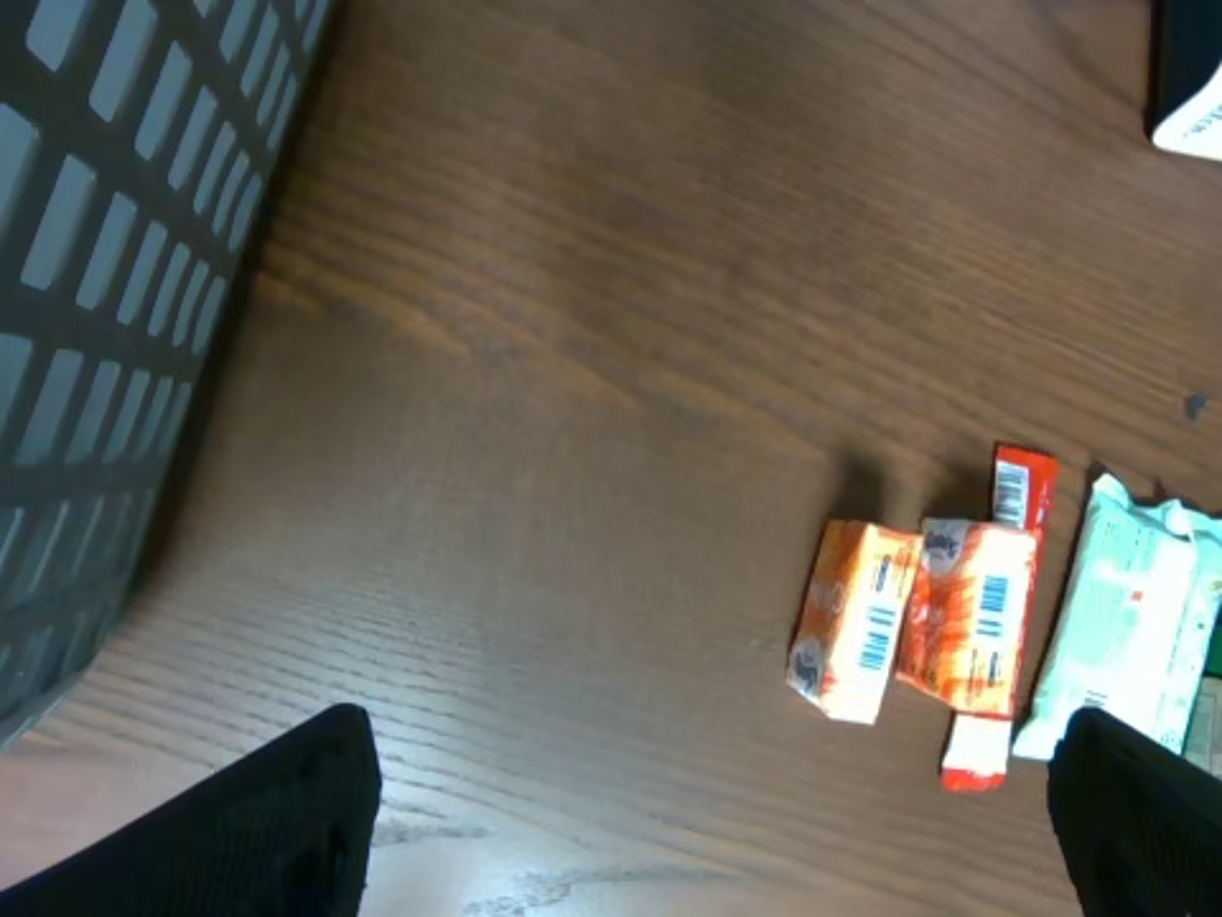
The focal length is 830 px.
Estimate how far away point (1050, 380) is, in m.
0.392
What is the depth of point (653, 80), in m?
0.355
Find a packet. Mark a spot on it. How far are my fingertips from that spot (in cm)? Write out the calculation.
Where the fingertips would meet: at (700, 753), depth ≈ 9.5 cm
Packet: at (846, 635), depth ≈ 31.2 cm
Ahead = object depth - fingertip depth = 31.2 - 9.5 = 21.7 cm
Right of the fingertips ≈ 5.3 cm
Down from the fingertips ≈ 3.2 cm
Distance = sqrt(ahead^2 + right^2 + down^2) = sqrt(21.7^2 + 5.3^2 + 3.2^2) = 22.6 cm
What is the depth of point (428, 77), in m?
0.334
